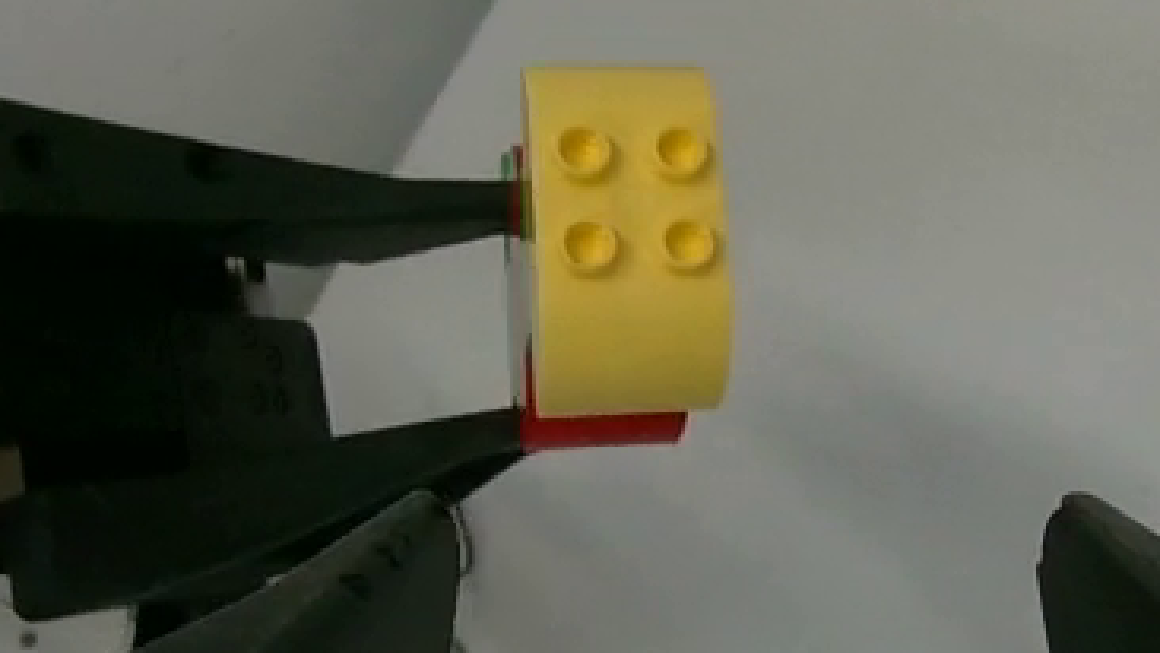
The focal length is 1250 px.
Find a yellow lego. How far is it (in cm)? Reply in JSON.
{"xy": [632, 305], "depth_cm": 20.2}
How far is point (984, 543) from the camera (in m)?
0.506
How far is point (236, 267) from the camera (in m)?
0.288
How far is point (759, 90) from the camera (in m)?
0.664
